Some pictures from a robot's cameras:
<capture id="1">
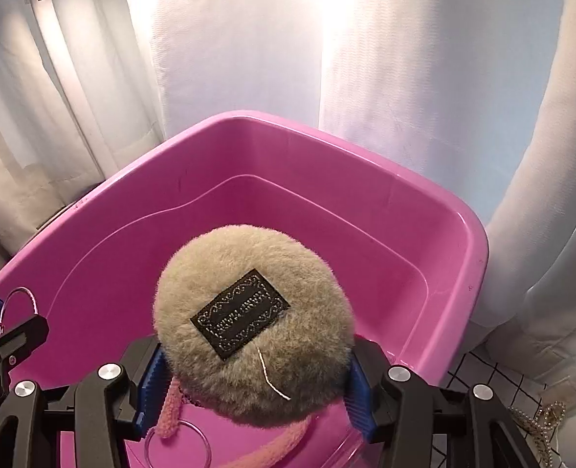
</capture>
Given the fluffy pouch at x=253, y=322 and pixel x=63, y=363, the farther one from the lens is pixel x=63, y=363.
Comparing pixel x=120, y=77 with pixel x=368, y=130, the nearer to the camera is pixel x=368, y=130.
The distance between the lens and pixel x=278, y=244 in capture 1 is 0.097 m.
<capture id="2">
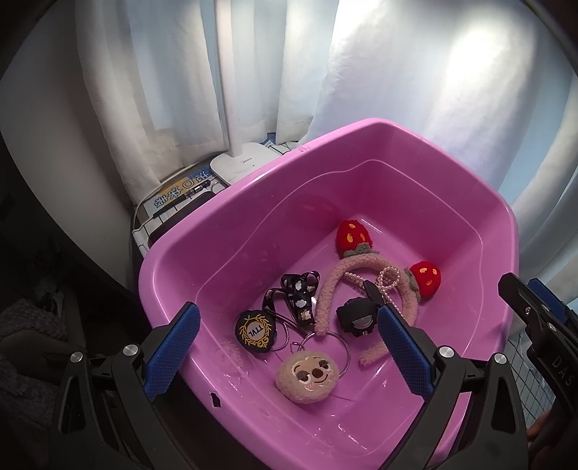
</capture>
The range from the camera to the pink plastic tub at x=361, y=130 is 0.240 m.
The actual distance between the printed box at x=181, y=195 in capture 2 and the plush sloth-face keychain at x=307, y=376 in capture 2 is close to 0.398 m.
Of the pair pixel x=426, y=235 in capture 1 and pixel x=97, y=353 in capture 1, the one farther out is pixel x=97, y=353 in capture 1.
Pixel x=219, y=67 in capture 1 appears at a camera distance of 0.261 m.
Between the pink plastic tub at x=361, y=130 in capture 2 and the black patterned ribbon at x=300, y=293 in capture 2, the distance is 0.223 m.
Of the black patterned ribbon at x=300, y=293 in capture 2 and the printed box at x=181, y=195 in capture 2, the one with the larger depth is the printed box.
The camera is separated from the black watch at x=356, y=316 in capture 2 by 0.240 m.
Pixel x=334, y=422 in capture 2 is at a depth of 0.208 m.
